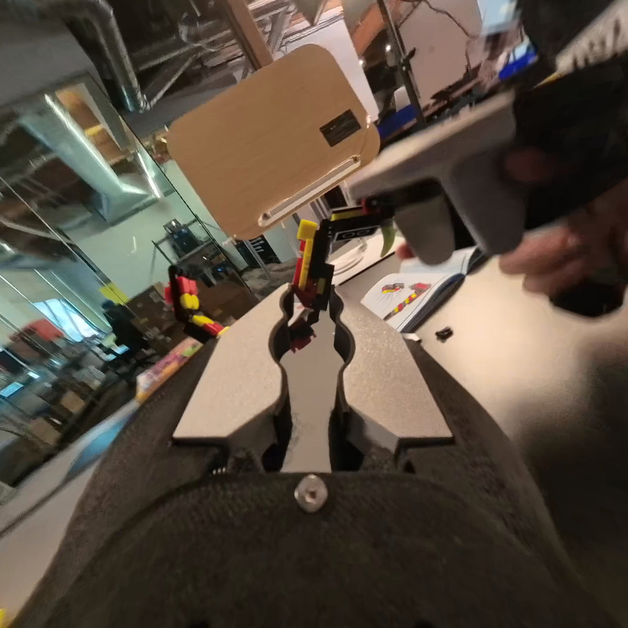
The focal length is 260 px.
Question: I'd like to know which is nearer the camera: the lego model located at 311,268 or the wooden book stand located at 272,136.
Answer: the lego model

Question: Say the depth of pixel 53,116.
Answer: 2.76 metres

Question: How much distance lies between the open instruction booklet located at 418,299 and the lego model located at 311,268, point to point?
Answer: 0.19 metres

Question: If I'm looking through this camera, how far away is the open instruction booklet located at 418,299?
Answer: 0.28 metres

